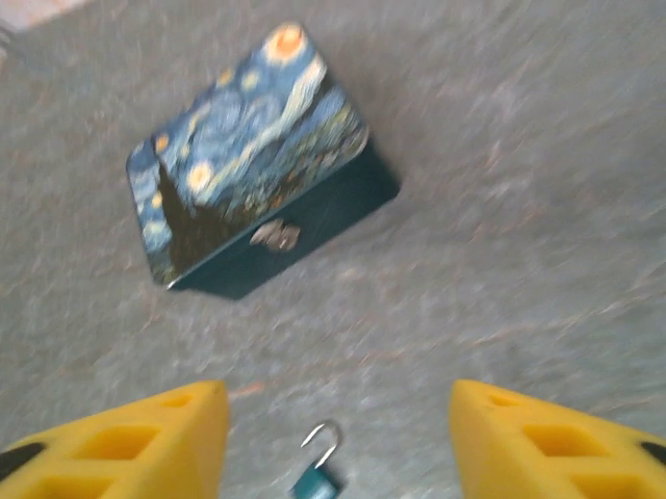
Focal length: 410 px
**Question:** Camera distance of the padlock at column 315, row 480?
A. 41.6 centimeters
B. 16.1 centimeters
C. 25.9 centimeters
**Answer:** C

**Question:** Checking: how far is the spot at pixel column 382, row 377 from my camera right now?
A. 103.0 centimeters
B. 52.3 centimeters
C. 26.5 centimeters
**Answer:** C

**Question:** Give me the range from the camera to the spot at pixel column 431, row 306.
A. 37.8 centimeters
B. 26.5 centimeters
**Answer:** B

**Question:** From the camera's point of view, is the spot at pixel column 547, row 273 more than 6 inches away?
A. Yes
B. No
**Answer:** A

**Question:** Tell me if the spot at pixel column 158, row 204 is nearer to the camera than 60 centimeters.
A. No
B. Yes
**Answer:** B

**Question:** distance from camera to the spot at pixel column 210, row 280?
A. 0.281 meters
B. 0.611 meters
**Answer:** A

